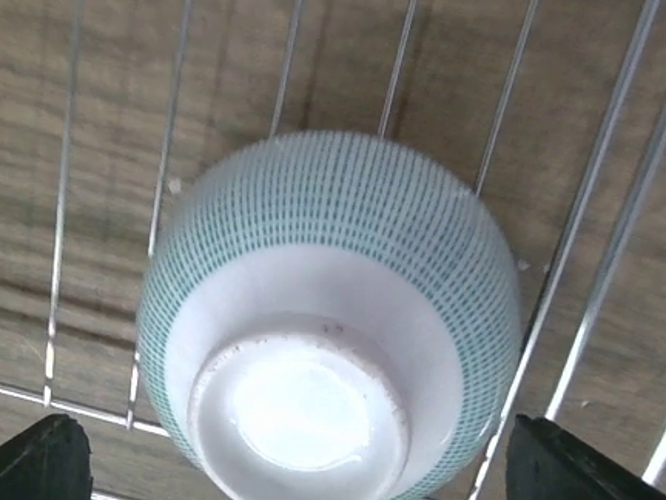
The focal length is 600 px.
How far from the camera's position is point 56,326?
22.1 cm

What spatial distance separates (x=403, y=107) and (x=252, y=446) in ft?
0.368

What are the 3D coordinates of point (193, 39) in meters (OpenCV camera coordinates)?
(-0.044, -0.067, 0.186)

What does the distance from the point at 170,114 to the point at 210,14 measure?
0.113ft

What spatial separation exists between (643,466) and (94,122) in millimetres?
226

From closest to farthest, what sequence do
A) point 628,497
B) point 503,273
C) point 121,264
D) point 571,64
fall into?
point 628,497
point 503,273
point 571,64
point 121,264

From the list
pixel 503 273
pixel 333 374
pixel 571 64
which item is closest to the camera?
pixel 333 374

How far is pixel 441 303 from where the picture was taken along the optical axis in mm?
136

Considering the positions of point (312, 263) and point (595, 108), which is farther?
point (595, 108)

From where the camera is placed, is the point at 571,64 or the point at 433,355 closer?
the point at 433,355

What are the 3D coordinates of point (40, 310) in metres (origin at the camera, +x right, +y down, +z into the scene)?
(-0.110, 0.023, 0.219)

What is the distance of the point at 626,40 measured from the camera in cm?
17.9

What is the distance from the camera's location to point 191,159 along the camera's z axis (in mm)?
198

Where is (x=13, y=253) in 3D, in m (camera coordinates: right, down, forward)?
(-0.118, 0.001, 0.213)

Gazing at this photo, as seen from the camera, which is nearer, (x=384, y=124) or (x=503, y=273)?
(x=503, y=273)

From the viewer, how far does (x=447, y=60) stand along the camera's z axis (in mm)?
184

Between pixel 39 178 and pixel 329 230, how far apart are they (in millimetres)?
125

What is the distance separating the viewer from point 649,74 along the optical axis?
0.596 feet

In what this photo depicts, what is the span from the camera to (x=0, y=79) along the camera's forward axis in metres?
0.193

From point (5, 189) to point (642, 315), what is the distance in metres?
0.222

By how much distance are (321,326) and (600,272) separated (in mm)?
119

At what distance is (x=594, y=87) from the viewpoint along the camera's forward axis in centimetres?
18.4

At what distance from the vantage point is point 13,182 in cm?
20.4
